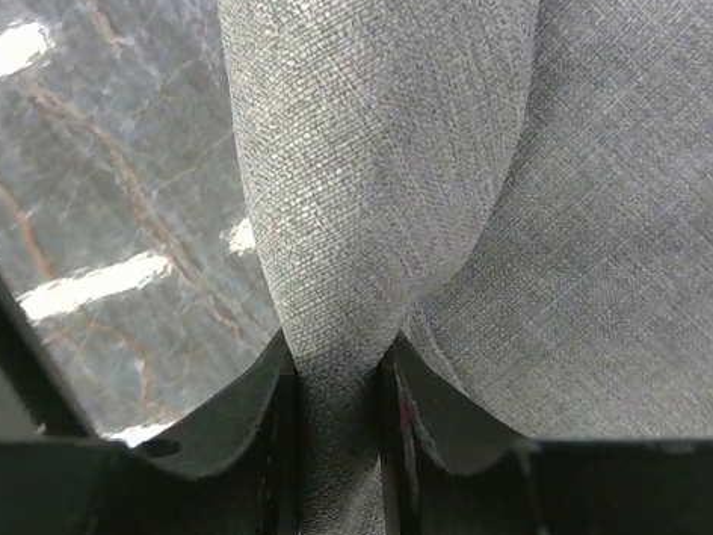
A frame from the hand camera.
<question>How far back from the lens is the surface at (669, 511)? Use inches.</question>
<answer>1.3 in</answer>
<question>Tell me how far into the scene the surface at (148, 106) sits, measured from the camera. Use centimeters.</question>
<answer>15.1 cm</answer>
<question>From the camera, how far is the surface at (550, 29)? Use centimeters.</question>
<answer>12.2 cm</answer>
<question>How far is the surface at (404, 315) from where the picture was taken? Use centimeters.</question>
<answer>12.1 cm</answer>
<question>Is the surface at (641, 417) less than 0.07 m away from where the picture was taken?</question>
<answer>No</answer>
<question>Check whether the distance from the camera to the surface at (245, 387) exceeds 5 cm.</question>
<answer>Yes</answer>
